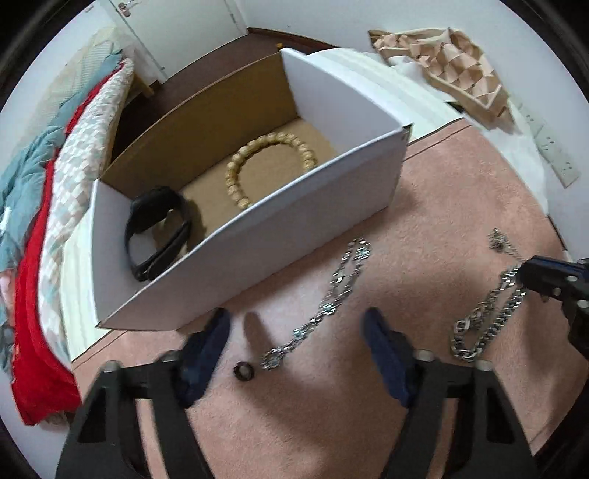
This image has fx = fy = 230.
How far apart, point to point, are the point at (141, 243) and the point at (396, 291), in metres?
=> about 0.189 m
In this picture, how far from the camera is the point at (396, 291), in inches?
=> about 4.9 in
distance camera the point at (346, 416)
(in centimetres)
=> about 10.6 cm
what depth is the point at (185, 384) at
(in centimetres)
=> about 6.3 cm
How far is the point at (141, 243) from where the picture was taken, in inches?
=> about 6.0 in
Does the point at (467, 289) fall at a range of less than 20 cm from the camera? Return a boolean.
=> true
